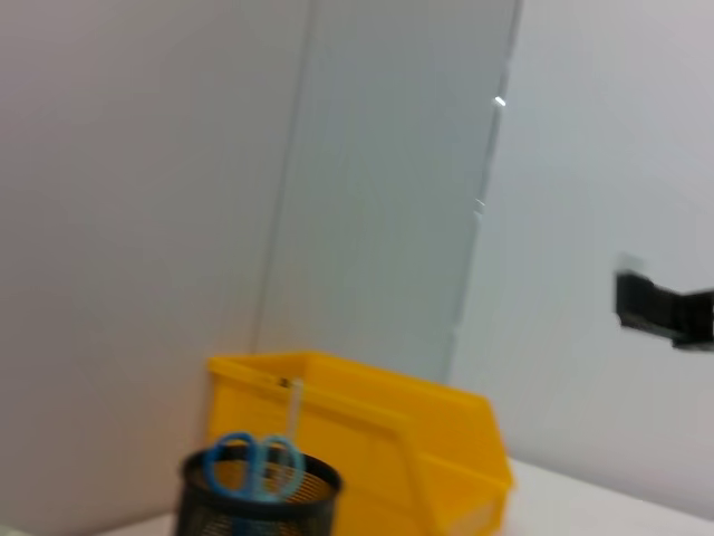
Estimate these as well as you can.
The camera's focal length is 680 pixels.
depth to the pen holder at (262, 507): 11.9 in
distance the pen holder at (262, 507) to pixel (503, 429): 24.6 in
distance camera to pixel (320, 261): 25.1 in
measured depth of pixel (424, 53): 28.7 in
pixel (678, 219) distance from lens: 31.1 in
